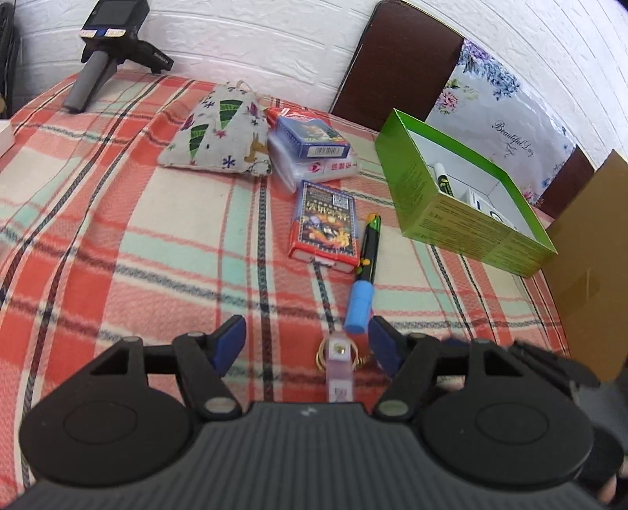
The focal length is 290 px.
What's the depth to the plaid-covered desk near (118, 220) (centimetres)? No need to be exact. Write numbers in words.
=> Twenty centimetres.
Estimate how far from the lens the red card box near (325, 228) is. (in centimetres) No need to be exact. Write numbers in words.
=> Twenty-five centimetres.
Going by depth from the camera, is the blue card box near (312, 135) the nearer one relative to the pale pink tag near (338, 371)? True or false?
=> False.
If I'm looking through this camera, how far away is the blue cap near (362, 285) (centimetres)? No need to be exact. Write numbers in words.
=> Twenty-three centimetres.
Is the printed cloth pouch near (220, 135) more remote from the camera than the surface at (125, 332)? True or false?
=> True.
